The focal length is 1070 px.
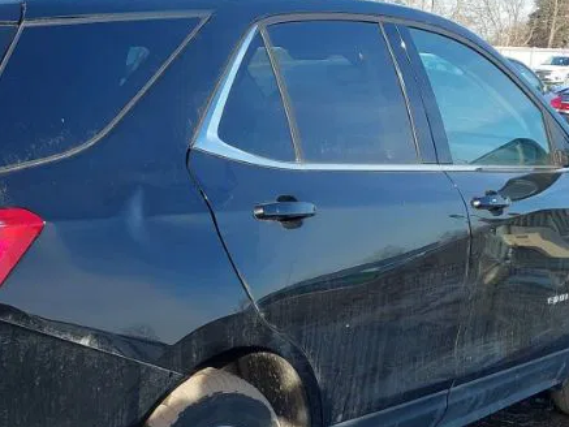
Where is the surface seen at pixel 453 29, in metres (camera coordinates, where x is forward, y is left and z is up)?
(4.19, -0.61, 0.67)

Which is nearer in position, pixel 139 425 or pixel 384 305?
pixel 139 425

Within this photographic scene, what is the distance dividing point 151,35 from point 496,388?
2.04 m

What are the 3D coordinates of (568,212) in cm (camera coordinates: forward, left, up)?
(442, -110, -1)

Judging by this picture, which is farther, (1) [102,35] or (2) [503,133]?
(2) [503,133]

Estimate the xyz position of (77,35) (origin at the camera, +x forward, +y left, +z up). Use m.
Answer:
(2.68, 0.52, 0.44)

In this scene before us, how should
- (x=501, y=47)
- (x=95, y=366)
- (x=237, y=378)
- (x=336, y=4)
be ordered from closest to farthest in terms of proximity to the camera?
(x=95, y=366) → (x=237, y=378) → (x=336, y=4) → (x=501, y=47)

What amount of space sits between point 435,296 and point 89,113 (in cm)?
146

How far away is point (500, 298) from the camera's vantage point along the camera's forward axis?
397cm

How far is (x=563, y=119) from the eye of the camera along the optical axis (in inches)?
188

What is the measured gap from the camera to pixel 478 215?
12.5 ft

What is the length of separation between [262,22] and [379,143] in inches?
22.9

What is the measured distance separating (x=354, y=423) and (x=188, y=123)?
3.72 ft

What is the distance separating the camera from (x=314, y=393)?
10.3 ft

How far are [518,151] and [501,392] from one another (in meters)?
0.92

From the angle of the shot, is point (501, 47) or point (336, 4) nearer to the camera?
point (336, 4)

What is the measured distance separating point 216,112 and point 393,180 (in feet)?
2.49

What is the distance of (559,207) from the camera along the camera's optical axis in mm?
4351

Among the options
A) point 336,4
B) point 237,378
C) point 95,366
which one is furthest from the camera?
point 336,4

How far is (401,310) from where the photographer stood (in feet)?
11.3

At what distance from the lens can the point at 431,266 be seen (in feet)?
11.6

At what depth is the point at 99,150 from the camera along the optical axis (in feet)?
8.47

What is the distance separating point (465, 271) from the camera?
3.73m
